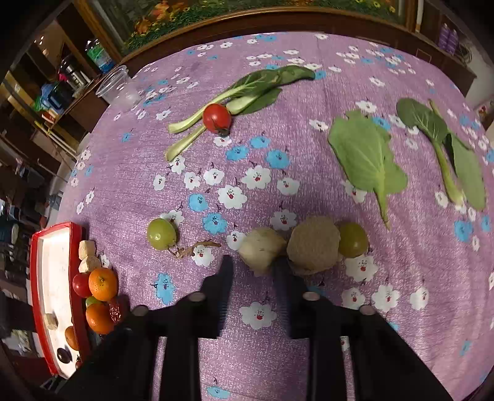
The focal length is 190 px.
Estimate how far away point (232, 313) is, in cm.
13.1
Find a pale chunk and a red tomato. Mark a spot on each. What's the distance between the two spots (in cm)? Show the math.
Pale chunk: at (262, 246), depth ≈ 12.0 cm
Red tomato: at (216, 117), depth ≈ 17.5 cm
Difference across the image ≈ 12.7 cm
Depth difference = 17.5 − 12.0 = 5.5 cm
Total distance = √(difference across the image² + depth difference²) = √(12.7² + 5.5²) = 13.8 cm
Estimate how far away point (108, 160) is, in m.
0.23
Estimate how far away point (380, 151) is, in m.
0.14
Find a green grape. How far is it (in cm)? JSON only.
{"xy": [161, 233], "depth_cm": 14.5}
